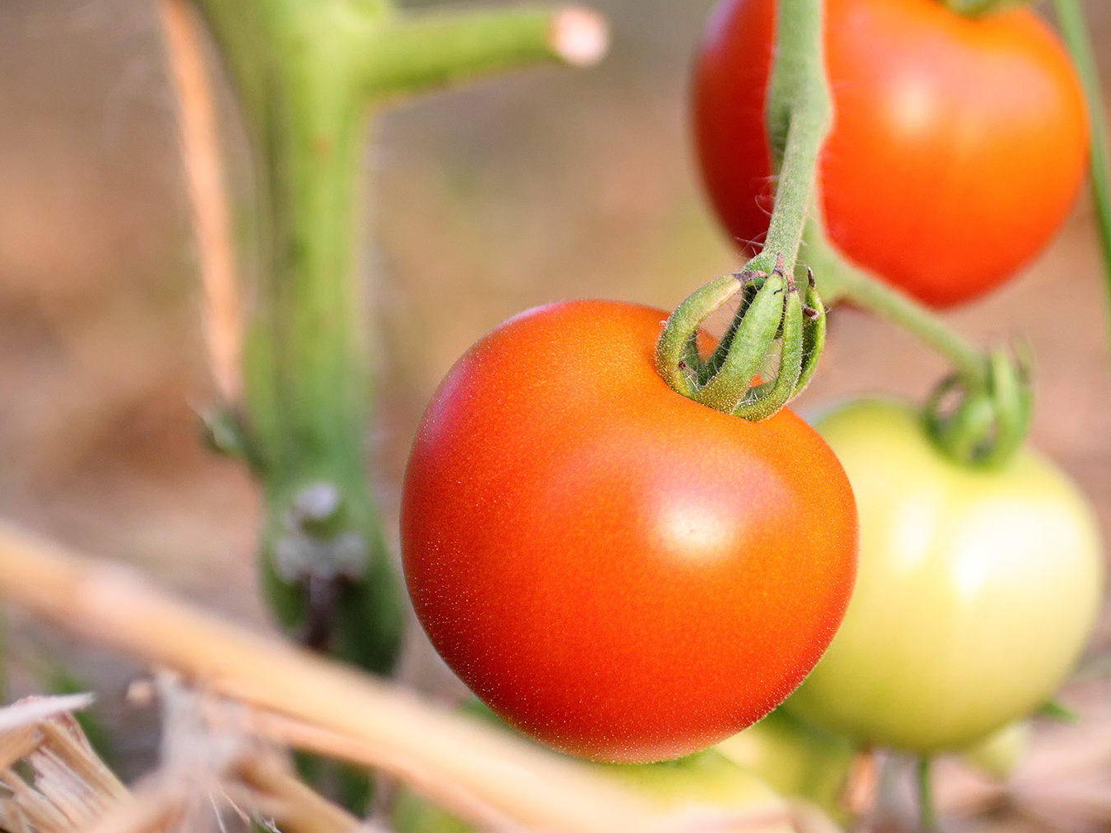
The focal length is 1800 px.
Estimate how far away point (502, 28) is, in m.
0.341
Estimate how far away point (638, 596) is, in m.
0.245
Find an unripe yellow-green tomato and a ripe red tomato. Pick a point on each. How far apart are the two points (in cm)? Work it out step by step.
Unripe yellow-green tomato: at (950, 589), depth ≈ 30.5 cm
Ripe red tomato: at (618, 541), depth ≈ 24.5 cm
Difference in the image plane ≈ 6.2 cm
Depth difference = 30.5 - 24.5 = 6.0 cm
Distance = √(difference in the image plane² + depth difference²) = √(6.2² + 6.0²) = 8.6 cm
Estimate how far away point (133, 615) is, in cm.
22.5
